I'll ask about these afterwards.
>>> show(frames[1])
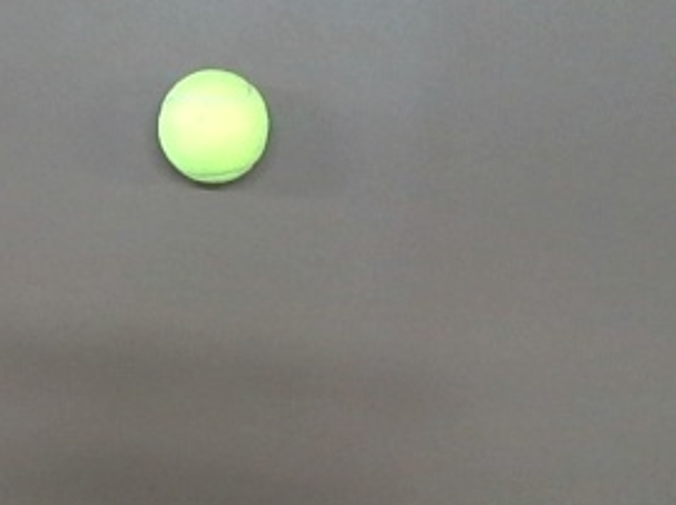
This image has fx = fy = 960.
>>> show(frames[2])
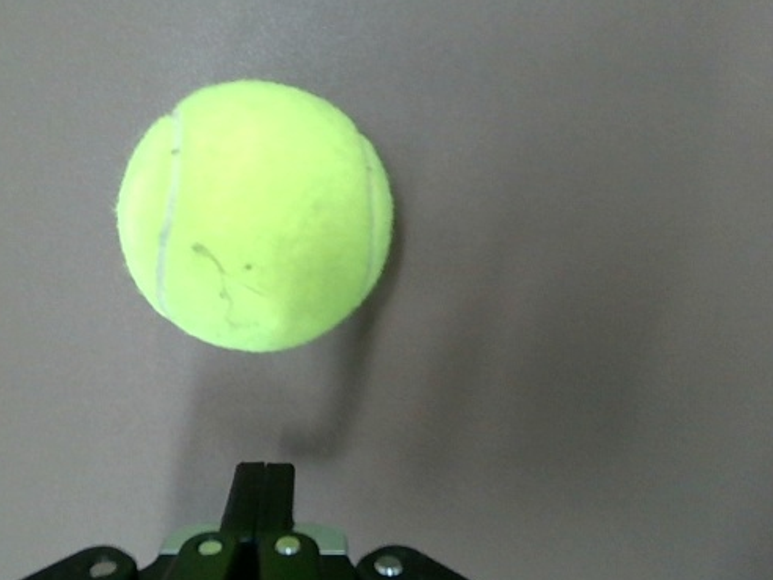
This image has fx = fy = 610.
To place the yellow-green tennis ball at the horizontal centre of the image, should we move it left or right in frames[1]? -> Right
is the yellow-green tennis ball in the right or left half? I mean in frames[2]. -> Left
